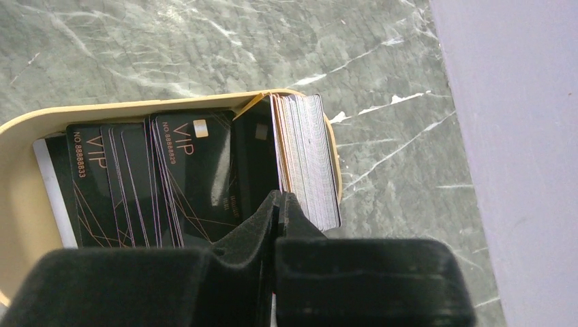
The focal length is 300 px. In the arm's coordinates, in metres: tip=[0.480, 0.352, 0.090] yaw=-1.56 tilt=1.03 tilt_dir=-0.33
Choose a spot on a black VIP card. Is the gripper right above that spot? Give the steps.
Black VIP card: pixel (99, 235)
Spot straight below the gripper: (244, 195)
Offset right in the picture: about -0.083 m
Offset up in the picture: about -0.021 m
Picture right, in the arm's axes = (cos(yaw), sin(yaw)) = (cos(-1.56), sin(-1.56)) = (0.011, -1.000)
Picture up, in the arm's axes = (-sin(yaw), cos(yaw)) = (1.000, 0.011)
Move = offset right * picture right + offset up * picture up = -0.083 * (0.011, -1.000) + (-0.021) * (1.000, 0.011) = (-0.022, 0.083) m
New position = tip + move = (0.480, 0.352) + (-0.022, 0.083) = (0.458, 0.435) m
Distance to move = sqrt((-0.022)^2 + 0.083^2) = 0.086 m
Lined up (within 0.02 m)? 0.086 >= 0.02, so no
